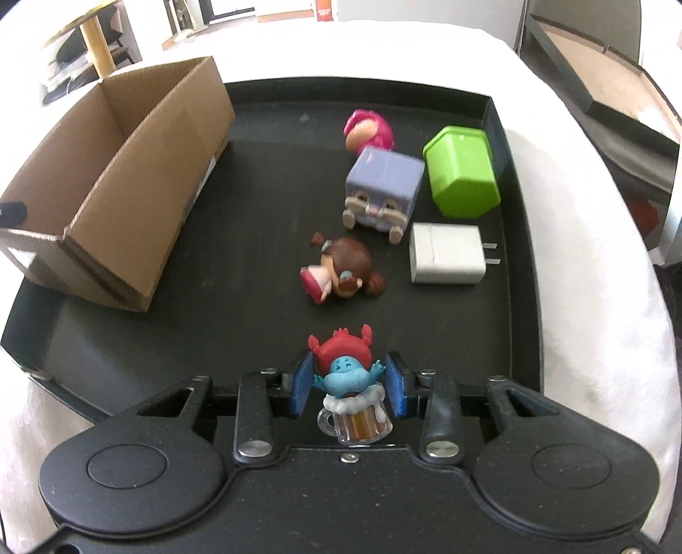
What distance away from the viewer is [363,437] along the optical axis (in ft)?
0.39

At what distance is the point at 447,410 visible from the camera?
2.81 inches

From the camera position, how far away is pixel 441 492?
0.04 meters

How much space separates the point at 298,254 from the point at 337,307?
0.153 ft

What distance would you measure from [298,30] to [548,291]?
65.4 cm

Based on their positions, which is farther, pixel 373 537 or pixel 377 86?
pixel 377 86

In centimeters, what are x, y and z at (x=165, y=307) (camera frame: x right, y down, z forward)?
(-12.5, 1.8, 18.9)

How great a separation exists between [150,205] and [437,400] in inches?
7.60

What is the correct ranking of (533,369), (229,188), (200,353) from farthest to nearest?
(229,188), (200,353), (533,369)

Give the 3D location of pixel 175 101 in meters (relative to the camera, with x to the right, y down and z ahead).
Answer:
(-0.121, -0.125, 0.170)

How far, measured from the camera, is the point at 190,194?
210mm

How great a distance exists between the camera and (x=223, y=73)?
403 millimetres

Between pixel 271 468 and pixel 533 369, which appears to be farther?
pixel 533 369

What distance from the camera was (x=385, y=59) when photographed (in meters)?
0.38

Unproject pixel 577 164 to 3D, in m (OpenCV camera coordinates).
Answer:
(0.234, -0.120, 0.248)

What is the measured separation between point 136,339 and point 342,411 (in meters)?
0.15

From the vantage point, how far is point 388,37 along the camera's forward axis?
44.0cm

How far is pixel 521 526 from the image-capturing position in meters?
0.03

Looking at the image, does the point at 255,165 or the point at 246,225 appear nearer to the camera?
the point at 246,225

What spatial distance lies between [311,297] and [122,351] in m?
0.14

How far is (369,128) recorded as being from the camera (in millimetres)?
227

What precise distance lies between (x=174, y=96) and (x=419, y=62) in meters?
0.36

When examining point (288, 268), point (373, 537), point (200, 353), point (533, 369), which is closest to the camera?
point (373, 537)
